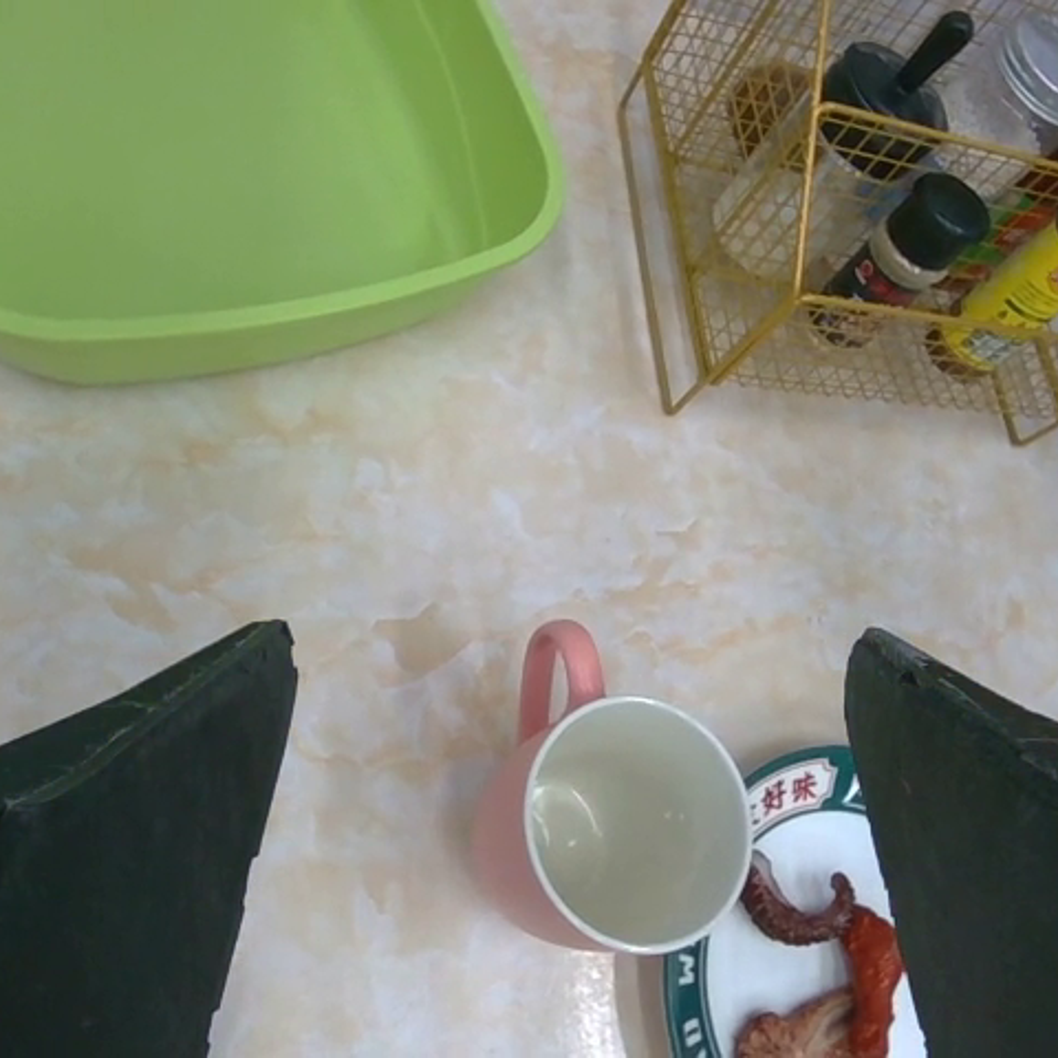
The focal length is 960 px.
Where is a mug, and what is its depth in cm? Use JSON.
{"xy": [611, 825], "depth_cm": 38.5}
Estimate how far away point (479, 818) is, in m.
0.36
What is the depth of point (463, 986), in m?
0.37
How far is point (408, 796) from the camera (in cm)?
38.6
